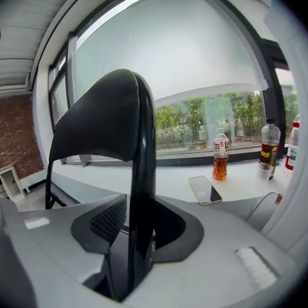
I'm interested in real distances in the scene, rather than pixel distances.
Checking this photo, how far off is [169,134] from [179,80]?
0.340 m

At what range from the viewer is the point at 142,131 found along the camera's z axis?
3.52 inches

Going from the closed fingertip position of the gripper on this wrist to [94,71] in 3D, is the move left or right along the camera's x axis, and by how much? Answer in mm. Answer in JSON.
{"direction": "left", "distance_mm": 510}

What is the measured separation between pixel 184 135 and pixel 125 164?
47.2 centimetres

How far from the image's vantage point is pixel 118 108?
8.4cm

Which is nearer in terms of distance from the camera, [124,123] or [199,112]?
[124,123]

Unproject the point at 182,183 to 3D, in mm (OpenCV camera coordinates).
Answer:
(124, 127, 391)

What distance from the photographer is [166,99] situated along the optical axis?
19.95 inches

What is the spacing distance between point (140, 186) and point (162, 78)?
62.7cm

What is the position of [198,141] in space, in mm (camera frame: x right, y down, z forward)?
(285, -77, 567)

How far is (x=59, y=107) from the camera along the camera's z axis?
897mm

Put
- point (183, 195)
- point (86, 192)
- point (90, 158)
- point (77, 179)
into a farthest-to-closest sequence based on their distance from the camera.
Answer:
point (90, 158) > point (77, 179) > point (86, 192) > point (183, 195)

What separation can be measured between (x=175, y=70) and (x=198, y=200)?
661mm

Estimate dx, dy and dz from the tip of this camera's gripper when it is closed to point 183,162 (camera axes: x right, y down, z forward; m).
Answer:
(0.195, -0.003, 0.422)

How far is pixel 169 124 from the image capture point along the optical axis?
592 mm

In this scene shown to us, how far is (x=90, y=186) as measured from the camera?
458mm

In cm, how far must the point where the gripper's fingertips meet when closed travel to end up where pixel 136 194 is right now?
1.7

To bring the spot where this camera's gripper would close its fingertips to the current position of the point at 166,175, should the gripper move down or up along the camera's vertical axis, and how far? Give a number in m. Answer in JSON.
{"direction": "down", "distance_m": 0.062}

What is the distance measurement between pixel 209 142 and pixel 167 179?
352mm

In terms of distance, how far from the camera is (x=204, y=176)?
388 millimetres

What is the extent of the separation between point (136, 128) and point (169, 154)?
55.9 centimetres

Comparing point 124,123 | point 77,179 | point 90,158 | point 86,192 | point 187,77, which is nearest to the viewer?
point 124,123

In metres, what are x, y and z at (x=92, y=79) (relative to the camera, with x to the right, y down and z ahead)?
(-0.573, -0.728, 0.596)

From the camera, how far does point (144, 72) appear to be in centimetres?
47.8

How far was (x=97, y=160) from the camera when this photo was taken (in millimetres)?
836

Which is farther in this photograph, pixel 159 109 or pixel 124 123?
pixel 159 109

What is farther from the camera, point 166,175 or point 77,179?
point 77,179
